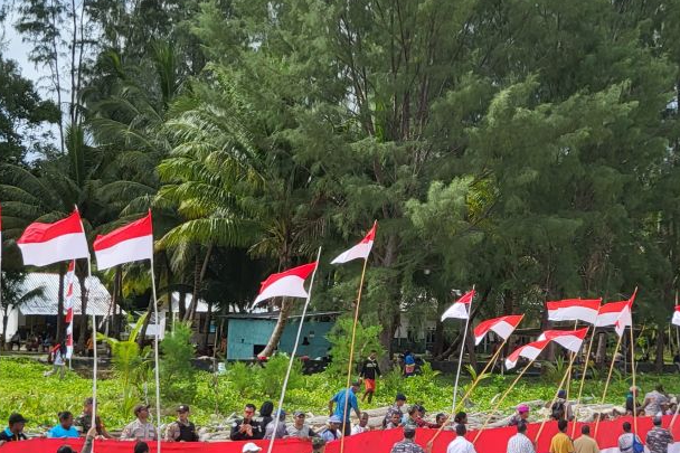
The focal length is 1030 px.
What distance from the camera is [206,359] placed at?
1502 inches

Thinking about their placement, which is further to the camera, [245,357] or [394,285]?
[245,357]

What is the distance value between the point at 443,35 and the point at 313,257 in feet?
29.6

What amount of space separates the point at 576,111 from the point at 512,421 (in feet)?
49.2

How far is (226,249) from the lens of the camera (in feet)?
148

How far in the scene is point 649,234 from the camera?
42.9 meters

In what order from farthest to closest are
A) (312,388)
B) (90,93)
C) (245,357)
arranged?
(90,93), (245,357), (312,388)

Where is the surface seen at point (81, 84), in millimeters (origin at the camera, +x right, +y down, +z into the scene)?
(-12373, -6780, 50624)

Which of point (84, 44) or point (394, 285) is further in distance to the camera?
point (84, 44)

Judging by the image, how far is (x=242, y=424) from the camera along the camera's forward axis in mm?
17761

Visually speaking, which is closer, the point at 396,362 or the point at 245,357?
the point at 396,362

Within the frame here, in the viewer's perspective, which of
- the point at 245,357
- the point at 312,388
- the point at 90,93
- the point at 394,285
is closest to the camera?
the point at 312,388

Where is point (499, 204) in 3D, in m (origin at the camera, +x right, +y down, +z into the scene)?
(5.34, -0.75, 34.23)

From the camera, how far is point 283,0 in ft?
116

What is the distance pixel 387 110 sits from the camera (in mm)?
33889

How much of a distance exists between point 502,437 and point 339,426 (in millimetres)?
3226

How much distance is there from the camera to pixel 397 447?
14.5m

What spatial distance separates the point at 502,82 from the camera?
118 ft

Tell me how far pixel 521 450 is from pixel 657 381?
22.4m

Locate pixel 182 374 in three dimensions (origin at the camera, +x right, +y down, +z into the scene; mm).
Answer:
(-3550, 3353, 23464)

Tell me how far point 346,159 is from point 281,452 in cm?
1792

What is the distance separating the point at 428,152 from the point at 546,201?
5.68m

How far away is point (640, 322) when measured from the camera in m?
39.4
